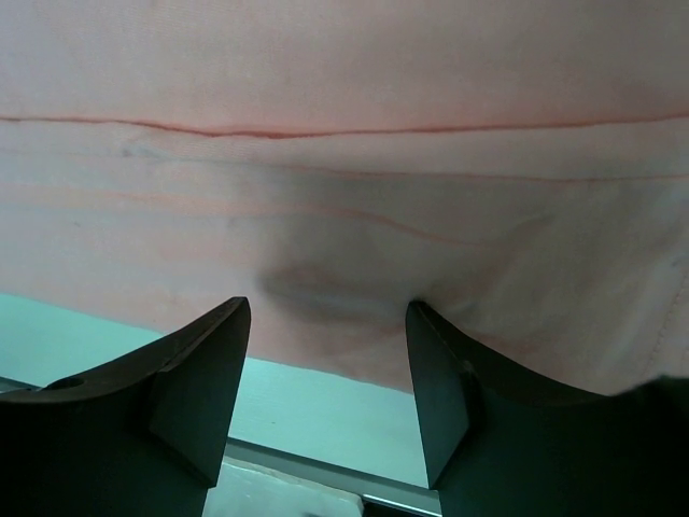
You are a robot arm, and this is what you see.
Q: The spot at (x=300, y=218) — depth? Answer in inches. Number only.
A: 5.5
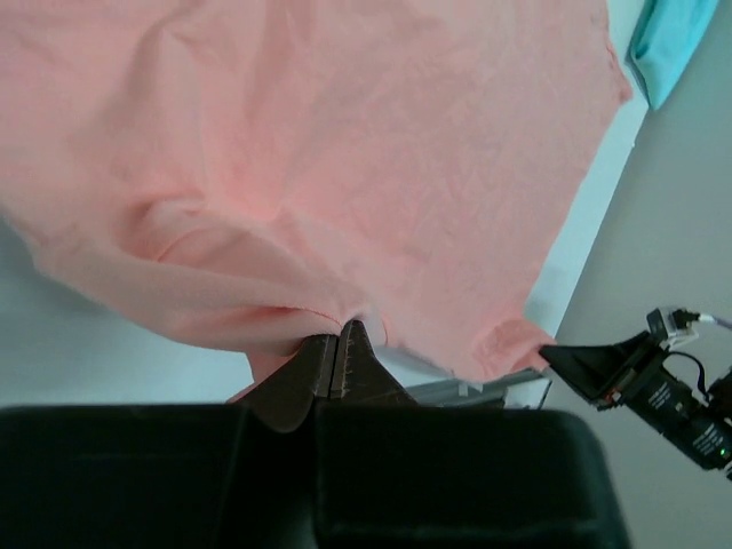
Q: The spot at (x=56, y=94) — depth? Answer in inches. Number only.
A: 7.4
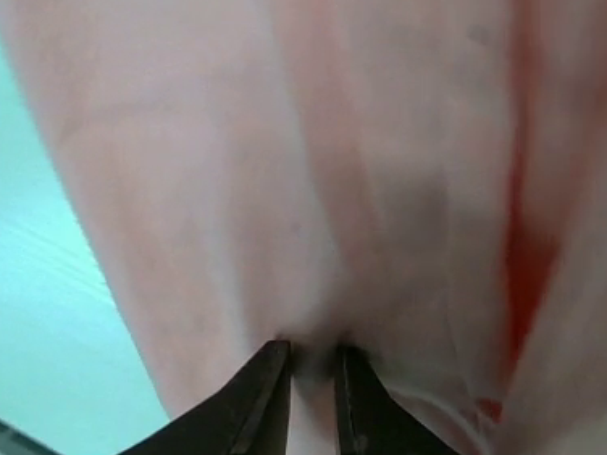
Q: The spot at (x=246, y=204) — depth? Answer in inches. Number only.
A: 5.4
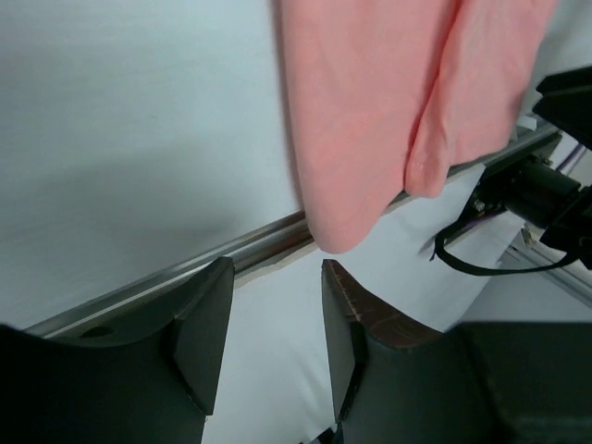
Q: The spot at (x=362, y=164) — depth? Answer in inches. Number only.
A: 8.6
